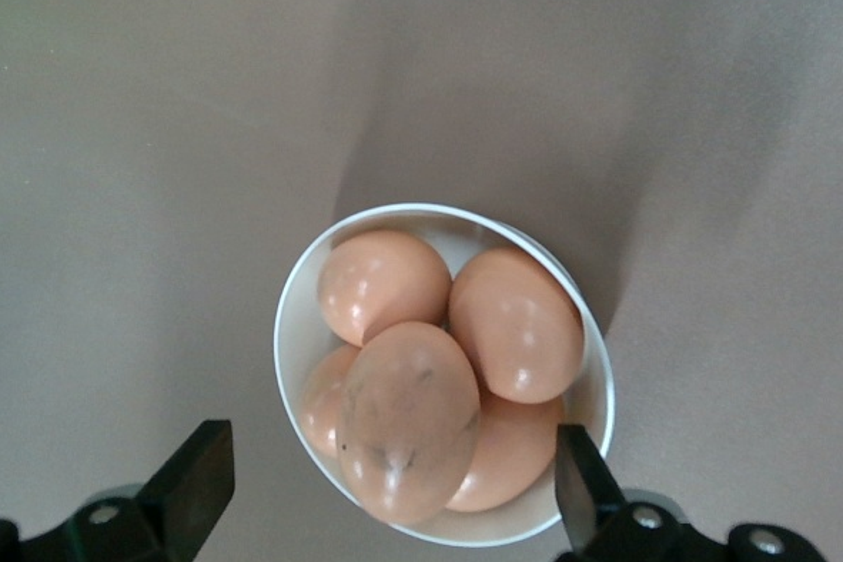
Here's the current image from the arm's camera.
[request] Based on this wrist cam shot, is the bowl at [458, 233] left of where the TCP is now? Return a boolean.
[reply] False
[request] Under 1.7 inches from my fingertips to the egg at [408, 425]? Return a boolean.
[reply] True
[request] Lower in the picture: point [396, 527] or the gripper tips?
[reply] Point [396, 527]
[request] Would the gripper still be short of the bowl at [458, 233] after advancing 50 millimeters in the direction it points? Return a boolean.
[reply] False
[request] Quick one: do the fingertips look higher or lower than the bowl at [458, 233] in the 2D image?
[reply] Lower
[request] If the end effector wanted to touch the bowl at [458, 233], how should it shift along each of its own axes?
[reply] Right: 0.7 inches, up: 2.3 inches and forward: 0.8 inches
